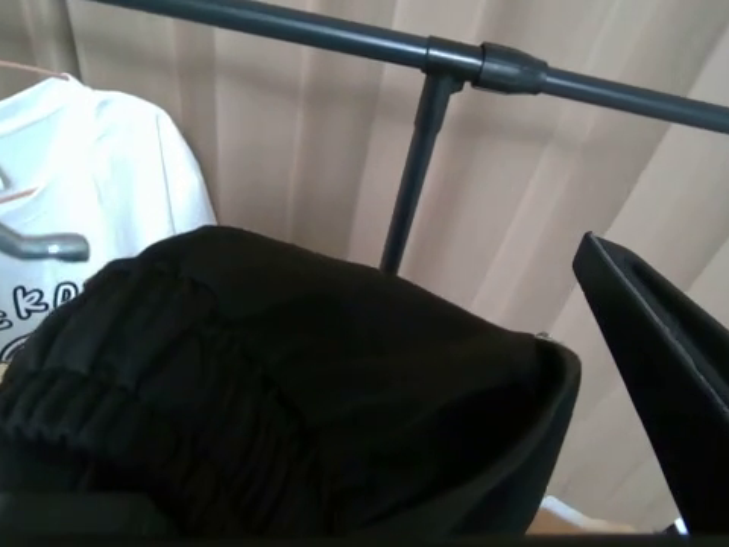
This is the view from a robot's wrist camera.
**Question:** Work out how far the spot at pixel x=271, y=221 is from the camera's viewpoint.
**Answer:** 81.1 cm

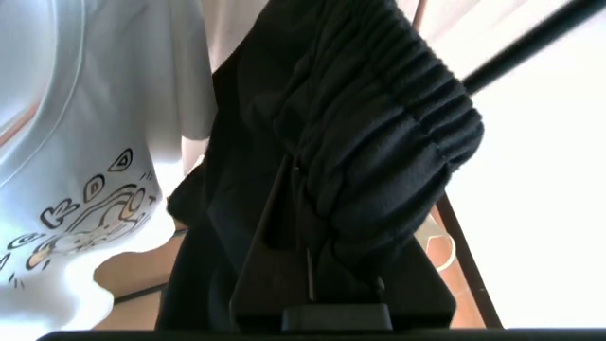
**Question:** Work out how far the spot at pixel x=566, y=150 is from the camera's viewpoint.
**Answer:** 104.0 cm

